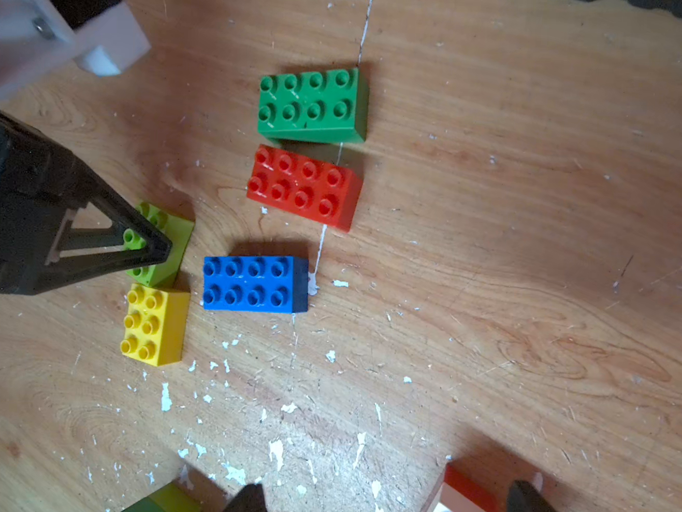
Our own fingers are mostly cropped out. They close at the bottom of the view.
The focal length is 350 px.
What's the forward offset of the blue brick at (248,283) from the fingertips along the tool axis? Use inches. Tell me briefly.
Around 5.4 inches to go.

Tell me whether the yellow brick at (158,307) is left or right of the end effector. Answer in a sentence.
I'd say left.

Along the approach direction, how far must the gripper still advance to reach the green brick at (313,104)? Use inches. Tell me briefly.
Roughly 6.4 inches ahead of the tips.

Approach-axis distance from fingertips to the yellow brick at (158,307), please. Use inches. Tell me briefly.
Close to 5.9 inches.

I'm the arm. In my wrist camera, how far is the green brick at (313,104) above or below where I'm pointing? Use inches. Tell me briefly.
3.7 inches up.

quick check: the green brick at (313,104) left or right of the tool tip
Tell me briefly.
Left!

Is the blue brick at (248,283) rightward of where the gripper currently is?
Nope

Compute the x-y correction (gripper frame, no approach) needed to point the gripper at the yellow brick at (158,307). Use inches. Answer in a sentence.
You'd move 6.3 inches left and 0.8 inches down.

